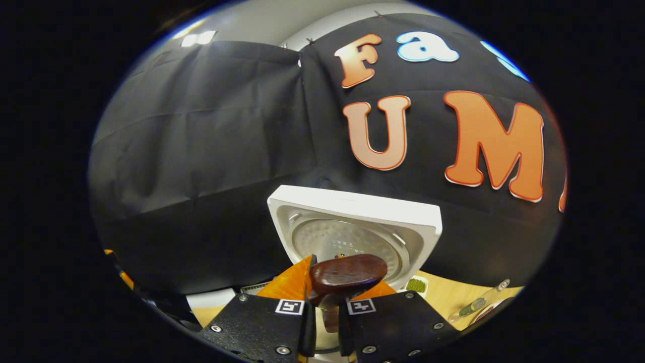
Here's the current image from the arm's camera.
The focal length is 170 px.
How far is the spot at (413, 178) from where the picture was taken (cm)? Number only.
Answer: 49.1
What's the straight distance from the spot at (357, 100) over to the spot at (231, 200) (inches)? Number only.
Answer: 32.3
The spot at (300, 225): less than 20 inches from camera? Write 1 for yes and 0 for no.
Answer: 1
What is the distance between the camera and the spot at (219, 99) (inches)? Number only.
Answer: 23.6
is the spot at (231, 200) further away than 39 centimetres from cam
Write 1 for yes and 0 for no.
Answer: 1
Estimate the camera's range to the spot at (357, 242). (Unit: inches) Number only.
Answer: 7.9
